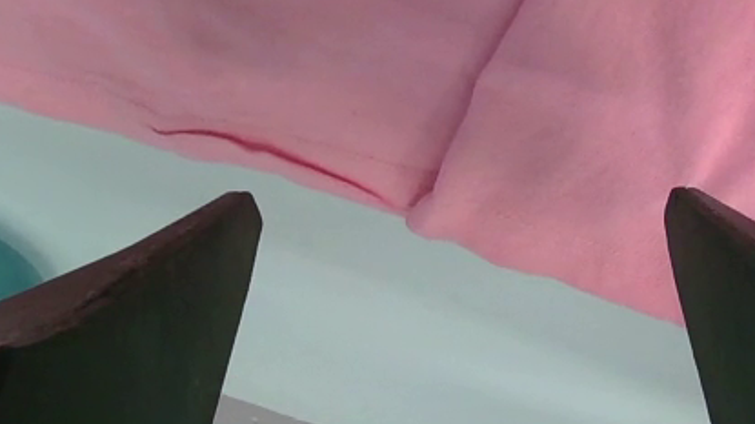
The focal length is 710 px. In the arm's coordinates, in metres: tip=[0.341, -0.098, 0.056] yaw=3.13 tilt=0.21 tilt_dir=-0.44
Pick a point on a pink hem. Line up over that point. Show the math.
Pink hem: pixel (424, 210)
Going straight down, the gripper lands at: (490, 76)
Error right in the image ≈ -0.018 m
Error up in the image ≈ -0.054 m
Image right, in the arm's axes = (cos(yaw), sin(yaw)) = (cos(3.13), sin(3.13)) = (-1.000, 0.012)
Image up, in the arm's axes = (-sin(yaw), cos(yaw)) = (-0.012, -1.000)
Move = error right × image right + error up × image up = -0.018 × (-1.000, 0.012) + (-0.054) × (-0.012, -1.000) = (0.019, 0.054) m
Target = tip + move = (0.341, -0.098) + (0.019, 0.054) = (0.360, -0.044) m
Length of the move = √(0.019² + 0.054²) = 0.057 m
Lined up before the move (within 0.02 m)? 0.057 ≥ 0.02, so no
